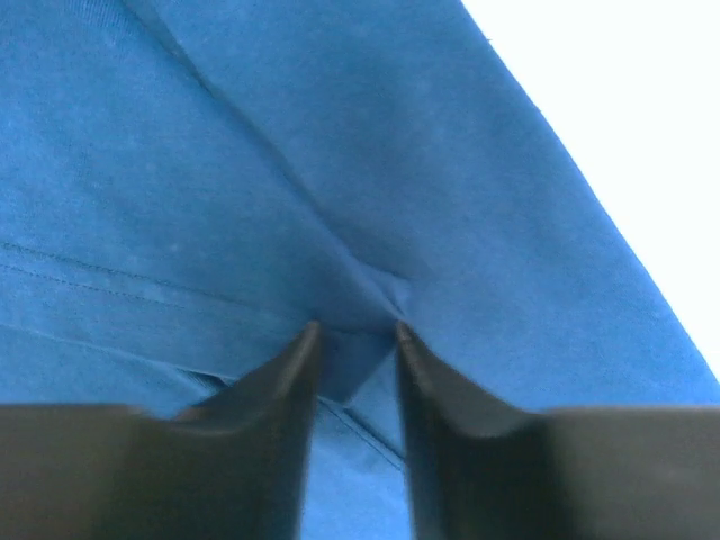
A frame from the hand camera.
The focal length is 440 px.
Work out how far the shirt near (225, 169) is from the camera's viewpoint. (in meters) 0.131 m from the camera.
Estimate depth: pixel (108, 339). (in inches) I'd estimate 5.6 in.
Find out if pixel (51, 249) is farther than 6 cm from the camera yes
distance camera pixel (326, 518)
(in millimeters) It's 191 mm away.
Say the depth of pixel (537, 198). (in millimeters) It's 135 mm away.
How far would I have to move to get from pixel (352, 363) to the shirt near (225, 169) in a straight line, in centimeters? Around 7.4 cm, point to point.
